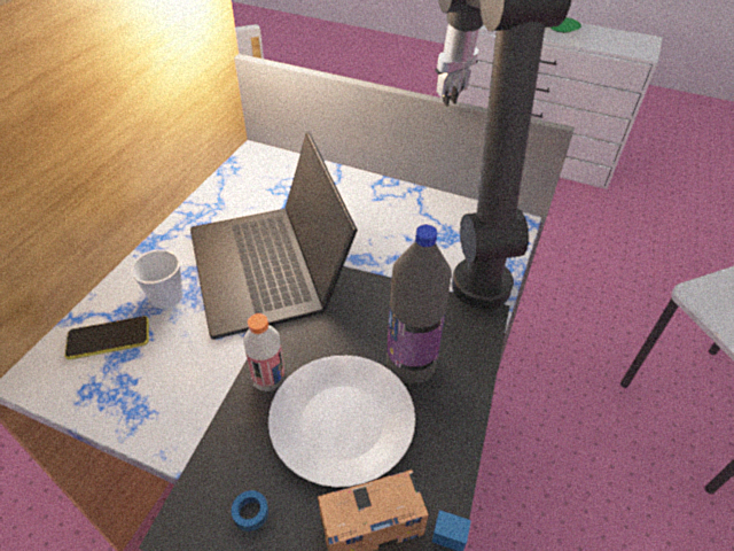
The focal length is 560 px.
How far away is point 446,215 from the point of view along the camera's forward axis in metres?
1.28

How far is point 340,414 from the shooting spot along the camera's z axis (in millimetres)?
920

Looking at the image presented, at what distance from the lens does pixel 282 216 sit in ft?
4.11

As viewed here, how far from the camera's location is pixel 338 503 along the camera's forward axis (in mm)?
751

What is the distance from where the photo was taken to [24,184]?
0.90 m

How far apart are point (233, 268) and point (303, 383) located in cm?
31.9

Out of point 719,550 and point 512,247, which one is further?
point 719,550

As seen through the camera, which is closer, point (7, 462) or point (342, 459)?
point (342, 459)

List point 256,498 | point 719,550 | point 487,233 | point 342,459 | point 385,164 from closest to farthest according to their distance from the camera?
point 256,498
point 342,459
point 487,233
point 385,164
point 719,550

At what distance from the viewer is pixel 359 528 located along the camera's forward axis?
72.9 cm

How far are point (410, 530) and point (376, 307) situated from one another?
432 millimetres

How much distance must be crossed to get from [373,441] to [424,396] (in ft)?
0.40

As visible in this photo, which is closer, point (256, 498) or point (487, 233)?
point (256, 498)

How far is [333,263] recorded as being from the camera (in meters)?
1.02

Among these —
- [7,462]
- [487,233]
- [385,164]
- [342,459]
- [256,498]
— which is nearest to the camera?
[256,498]

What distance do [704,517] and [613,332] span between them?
0.66m

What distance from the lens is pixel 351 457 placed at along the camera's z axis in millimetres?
869

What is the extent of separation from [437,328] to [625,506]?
1.11 m

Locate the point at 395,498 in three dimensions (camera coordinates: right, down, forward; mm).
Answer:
(38, 300, 757)

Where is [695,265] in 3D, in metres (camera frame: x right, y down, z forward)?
(1.328, -0.039, 2.277)

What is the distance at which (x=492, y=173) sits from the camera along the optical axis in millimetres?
922

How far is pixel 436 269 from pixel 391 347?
0.638 feet

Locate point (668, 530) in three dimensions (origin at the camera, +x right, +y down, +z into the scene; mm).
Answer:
(830, 703, 1553)
